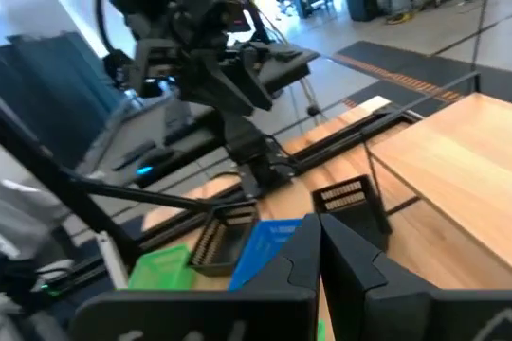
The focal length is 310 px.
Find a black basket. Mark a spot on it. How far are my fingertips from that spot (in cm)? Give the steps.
Where the fingertips would meet: at (322, 225), depth ~ 10.9 cm
Black basket: at (232, 219), depth ~ 69.3 cm
Ahead = object depth - fingertip depth = 69.3 - 10.9 = 58.4 cm
Right of the fingertips ~ -14.5 cm
Down from the fingertips ~ 8.5 cm
Straight-line distance = sqrt(ahead**2 + right**2 + down**2) = sqrt(58.4**2 + (-14.5)**2 + 8.5**2) = 60.8 cm
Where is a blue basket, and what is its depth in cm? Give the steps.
Location: (272, 231)
Edge pixels: (229, 282), (283, 219)
Size in pixels = sqrt((283 - 229)**2 + (282 - 219)**2) = 83 px
Real size ~ 14.0 cm
Depth = focal length * real size / size in pixels = 310 * 14.0 / 83 = 52.3 cm
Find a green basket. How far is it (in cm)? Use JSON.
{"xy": [160, 273], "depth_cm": 63.1}
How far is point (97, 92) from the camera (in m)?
4.328
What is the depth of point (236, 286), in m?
0.492
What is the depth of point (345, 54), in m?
3.929
